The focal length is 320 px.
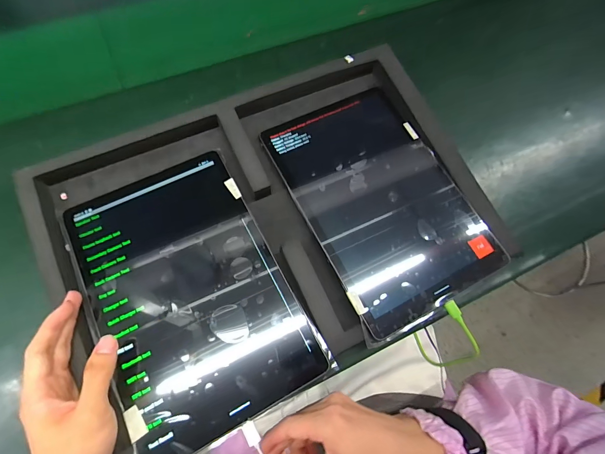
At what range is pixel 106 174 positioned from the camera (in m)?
0.34

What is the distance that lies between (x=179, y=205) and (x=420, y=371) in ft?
1.83

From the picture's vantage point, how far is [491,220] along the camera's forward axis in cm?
35.8

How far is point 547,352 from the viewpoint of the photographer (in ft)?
4.02

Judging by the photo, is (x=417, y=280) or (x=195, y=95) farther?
(x=195, y=95)

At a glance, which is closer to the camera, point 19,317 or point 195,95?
point 19,317

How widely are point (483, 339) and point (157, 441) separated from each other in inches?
46.90

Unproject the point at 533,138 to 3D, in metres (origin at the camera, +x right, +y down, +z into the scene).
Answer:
(0.309, -0.118, 0.428)

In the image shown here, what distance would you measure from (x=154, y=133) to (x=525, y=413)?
0.48m

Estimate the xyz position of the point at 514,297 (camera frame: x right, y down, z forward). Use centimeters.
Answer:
(74.3, 24.8, 112.4)

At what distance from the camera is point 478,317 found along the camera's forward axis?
1152 mm

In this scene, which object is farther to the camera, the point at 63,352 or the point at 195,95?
the point at 195,95

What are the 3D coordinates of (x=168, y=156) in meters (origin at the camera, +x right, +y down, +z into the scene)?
(-0.148, -0.078, 0.356)

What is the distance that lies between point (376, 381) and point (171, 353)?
354 millimetres

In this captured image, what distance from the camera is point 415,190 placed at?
34.5 cm

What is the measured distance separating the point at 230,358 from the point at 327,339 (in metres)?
0.09

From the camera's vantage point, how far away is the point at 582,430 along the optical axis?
291 millimetres

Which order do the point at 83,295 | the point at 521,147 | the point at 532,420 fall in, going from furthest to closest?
1. the point at 521,147
2. the point at 532,420
3. the point at 83,295

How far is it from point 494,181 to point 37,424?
19.78 inches

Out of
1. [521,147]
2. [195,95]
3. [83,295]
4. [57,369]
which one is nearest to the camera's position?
[57,369]

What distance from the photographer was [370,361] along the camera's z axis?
0.52 metres

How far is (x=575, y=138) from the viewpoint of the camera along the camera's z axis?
433 millimetres

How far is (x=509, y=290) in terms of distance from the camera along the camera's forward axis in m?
1.14
